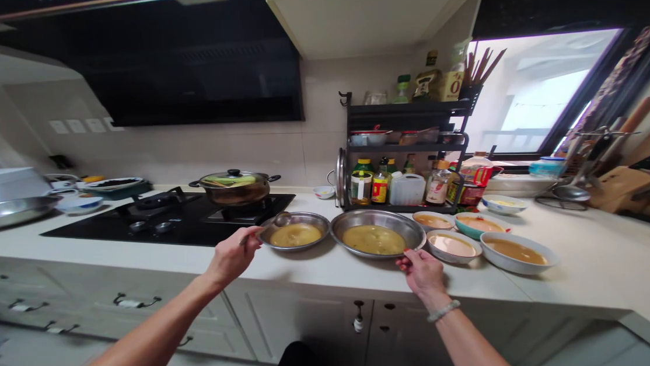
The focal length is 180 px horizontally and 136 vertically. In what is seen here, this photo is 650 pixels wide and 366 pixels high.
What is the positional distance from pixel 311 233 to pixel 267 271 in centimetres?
17.5

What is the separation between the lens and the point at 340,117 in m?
0.798

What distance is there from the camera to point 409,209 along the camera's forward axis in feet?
2.221

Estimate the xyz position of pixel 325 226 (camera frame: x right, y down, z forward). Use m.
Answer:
(0.002, 0.176, 0.546)

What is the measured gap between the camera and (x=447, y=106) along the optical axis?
66.4 cm

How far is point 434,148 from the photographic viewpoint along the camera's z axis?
0.663 metres

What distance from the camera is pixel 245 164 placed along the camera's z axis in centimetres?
114.3

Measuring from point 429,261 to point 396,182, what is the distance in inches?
15.53

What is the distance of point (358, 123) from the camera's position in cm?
65.4

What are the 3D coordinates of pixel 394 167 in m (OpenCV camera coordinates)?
(0.298, -0.087, 0.768)

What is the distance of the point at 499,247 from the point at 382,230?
0.280 metres

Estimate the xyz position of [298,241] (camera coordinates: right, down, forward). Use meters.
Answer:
(-0.078, 0.228, 0.530)

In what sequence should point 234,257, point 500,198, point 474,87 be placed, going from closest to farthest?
1. point 234,257
2. point 474,87
3. point 500,198

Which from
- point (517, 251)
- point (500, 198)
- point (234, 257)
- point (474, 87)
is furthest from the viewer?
point (500, 198)

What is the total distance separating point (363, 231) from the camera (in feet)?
1.861

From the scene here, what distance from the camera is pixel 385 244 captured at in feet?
1.656

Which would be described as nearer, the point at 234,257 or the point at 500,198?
the point at 234,257

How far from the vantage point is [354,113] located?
2.094ft

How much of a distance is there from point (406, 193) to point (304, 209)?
43.2 cm

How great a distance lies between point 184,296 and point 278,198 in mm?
616

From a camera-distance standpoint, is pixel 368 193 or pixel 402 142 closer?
pixel 402 142

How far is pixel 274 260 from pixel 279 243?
65 millimetres

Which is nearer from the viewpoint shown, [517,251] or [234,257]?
[234,257]
